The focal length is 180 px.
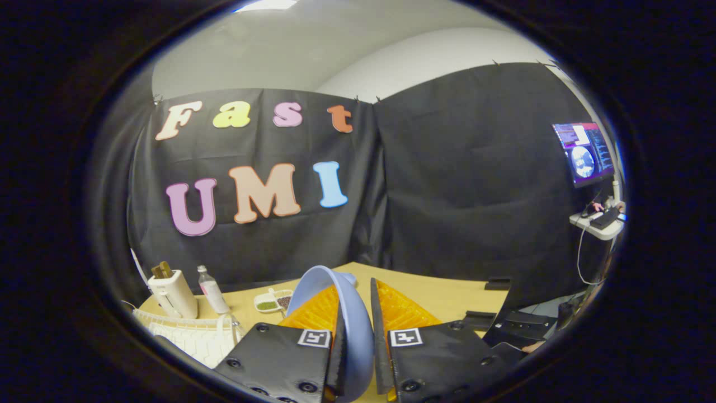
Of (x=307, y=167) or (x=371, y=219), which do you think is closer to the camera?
(x=307, y=167)

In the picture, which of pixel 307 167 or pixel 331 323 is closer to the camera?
pixel 331 323

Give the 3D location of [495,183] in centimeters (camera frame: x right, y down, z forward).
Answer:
(62.9, -13.8, 68.3)

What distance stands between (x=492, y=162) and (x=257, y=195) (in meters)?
1.170

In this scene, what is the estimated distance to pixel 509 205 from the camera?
2.073 feet

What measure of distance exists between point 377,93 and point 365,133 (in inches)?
21.06

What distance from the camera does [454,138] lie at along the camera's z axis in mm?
818

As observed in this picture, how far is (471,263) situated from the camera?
2.579 feet

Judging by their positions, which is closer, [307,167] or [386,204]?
[307,167]

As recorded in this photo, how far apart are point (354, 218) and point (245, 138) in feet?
2.777

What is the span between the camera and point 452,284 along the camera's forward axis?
0.464 meters

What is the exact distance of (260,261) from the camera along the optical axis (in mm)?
787

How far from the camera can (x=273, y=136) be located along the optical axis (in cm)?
89.2

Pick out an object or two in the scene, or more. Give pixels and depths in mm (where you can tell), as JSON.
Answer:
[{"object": "white toaster", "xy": [173, 294]}, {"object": "pale blue plate", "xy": [345, 301]}, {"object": "white dish rack", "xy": [190, 333]}, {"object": "small clear bottle", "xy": [211, 290]}, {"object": "wooden table", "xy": [442, 294], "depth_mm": 424}]

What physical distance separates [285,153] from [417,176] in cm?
78.0

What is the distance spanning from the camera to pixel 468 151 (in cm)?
77.1

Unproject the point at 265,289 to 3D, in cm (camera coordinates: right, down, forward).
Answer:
(-40.6, 39.3, 63.6)

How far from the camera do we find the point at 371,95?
136.7 centimetres
